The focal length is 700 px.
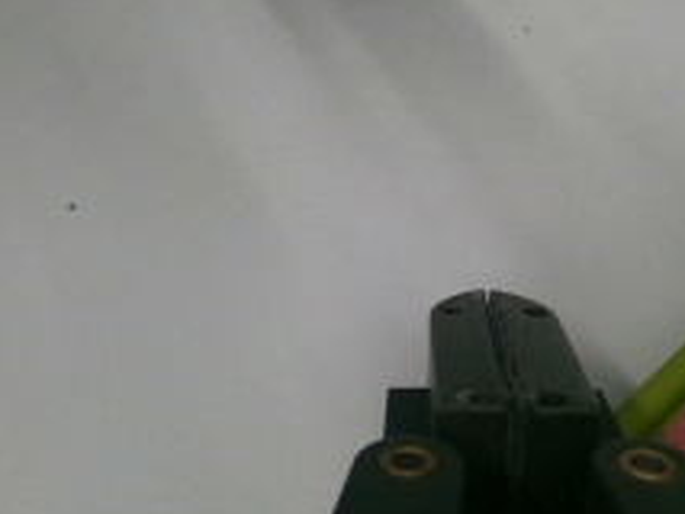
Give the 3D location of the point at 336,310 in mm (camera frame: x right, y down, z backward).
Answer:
(-1, 10, -127)

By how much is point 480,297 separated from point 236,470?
0.052m

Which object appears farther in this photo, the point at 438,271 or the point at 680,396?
the point at 438,271

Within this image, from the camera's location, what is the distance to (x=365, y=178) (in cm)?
13.6

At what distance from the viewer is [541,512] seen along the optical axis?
0.232 ft

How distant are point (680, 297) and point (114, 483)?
104 millimetres

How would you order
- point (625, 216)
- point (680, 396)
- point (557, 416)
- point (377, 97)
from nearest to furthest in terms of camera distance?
point (557, 416) → point (680, 396) → point (625, 216) → point (377, 97)

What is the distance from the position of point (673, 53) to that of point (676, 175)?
1.02 inches

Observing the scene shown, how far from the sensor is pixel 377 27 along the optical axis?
149mm

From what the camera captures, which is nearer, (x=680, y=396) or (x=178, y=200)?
(x=680, y=396)

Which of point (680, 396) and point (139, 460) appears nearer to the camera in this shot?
point (680, 396)

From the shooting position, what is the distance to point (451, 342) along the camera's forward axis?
8.6 cm

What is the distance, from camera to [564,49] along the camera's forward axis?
0.135 meters

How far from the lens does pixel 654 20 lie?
132 millimetres

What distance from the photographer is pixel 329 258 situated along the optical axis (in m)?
0.132

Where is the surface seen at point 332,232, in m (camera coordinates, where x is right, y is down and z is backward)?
(-0.001, -0.004, -0.133)

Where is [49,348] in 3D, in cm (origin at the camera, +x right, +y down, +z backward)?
(-5.6, 1.8, -14.1)

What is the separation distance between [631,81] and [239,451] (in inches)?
3.89

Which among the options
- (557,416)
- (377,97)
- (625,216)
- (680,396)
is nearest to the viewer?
(557,416)

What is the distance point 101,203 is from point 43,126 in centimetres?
2.7

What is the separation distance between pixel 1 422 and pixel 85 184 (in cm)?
5.0

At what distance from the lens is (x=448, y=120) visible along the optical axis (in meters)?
0.136

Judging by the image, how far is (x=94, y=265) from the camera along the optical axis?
14.5 cm
